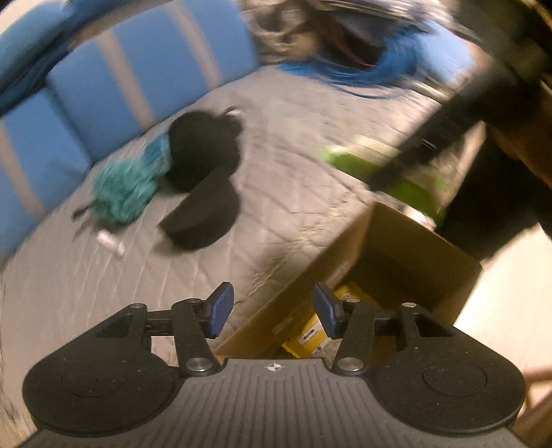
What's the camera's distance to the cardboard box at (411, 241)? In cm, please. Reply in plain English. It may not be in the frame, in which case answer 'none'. About 28.3 cm from the camera.
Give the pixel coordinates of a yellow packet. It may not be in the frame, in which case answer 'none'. (312, 339)
